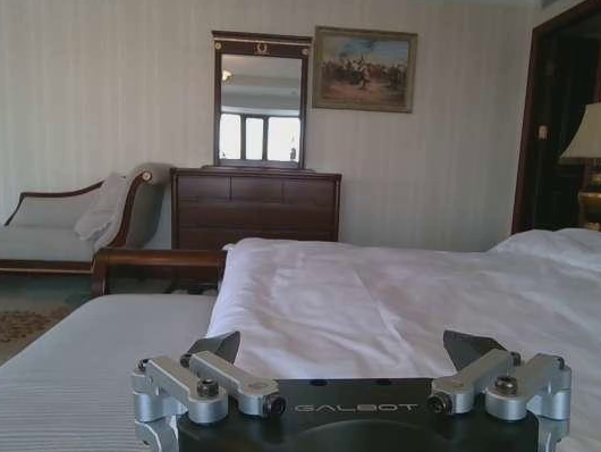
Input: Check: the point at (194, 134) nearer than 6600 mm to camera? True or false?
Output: True.
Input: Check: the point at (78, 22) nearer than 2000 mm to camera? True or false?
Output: False.
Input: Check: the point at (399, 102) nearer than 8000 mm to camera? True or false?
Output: True.
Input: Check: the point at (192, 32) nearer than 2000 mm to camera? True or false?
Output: False.
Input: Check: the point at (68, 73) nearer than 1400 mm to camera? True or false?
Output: False.
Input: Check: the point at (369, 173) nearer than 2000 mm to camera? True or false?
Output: False.
